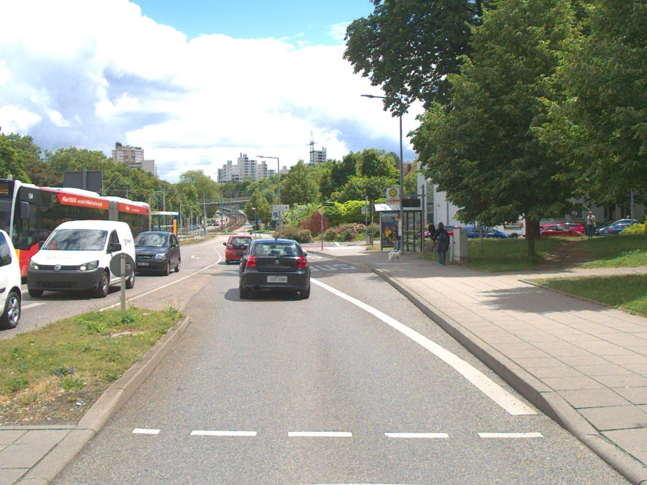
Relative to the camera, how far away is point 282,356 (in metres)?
8.62

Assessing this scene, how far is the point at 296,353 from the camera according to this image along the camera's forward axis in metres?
8.82

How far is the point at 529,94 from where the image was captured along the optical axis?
22.2 meters

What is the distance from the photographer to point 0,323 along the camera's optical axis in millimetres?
10738

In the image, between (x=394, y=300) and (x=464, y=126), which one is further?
(x=464, y=126)

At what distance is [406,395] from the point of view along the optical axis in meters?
6.59

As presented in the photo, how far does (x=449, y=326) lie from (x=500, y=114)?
14.5 meters

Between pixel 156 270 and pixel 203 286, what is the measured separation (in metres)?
4.76

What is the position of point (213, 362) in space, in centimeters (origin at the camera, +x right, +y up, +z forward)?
(-134, -140, 826)

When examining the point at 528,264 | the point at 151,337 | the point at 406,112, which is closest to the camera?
the point at 151,337

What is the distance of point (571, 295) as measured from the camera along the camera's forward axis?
14.0 m

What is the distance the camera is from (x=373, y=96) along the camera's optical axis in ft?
117

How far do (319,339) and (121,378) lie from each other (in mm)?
3972

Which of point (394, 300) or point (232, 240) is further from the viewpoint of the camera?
point (232, 240)

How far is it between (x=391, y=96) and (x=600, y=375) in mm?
28482

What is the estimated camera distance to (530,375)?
6.80 metres

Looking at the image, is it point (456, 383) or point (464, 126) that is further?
point (464, 126)

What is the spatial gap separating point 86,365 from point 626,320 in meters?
7.81

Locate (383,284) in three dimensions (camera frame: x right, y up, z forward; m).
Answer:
(1.79, -1.21, 20.09)

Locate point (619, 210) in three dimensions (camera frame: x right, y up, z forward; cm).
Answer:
(3284, 339, 7404)

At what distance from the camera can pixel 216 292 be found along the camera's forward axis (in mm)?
18417

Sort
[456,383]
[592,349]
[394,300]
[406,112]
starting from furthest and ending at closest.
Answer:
[406,112] > [394,300] > [592,349] > [456,383]

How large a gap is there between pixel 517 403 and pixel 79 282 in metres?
11.9
